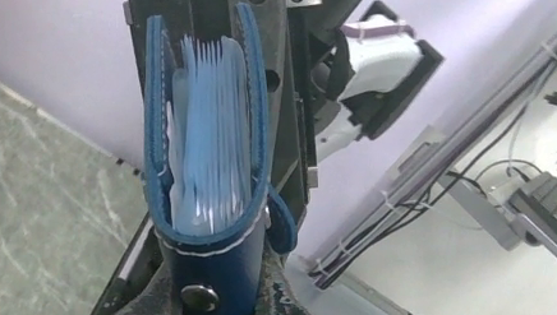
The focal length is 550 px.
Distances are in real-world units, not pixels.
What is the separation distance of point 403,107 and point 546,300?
0.787 m

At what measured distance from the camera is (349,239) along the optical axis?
0.882 metres

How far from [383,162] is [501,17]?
0.262 meters

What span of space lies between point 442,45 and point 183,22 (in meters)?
0.666

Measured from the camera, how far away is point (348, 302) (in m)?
0.929

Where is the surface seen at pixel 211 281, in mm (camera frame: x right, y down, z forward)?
(-12, 23, 100)

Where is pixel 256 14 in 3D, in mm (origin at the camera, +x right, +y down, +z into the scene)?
(-8, -51, 202)

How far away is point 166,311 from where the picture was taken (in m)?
0.096

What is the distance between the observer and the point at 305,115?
0.801 feet

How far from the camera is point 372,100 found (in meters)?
0.584

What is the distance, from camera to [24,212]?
63.3 centimetres

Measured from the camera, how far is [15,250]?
58.2 cm

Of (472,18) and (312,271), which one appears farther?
(312,271)

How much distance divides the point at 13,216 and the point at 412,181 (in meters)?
0.550

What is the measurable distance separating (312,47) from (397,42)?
0.704 feet

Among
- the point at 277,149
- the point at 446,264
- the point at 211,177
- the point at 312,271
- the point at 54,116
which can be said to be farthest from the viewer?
the point at 446,264

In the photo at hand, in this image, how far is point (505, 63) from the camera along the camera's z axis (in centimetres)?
81.2

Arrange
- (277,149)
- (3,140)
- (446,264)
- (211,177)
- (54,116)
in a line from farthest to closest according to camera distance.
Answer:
(446,264), (54,116), (3,140), (277,149), (211,177)

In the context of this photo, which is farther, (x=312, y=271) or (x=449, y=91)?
(x=312, y=271)

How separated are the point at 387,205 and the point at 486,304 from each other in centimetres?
46.3

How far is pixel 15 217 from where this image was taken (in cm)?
61.7

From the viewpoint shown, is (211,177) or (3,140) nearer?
(211,177)

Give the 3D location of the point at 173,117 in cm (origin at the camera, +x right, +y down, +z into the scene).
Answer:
(-2.1, -0.8, 11.0)
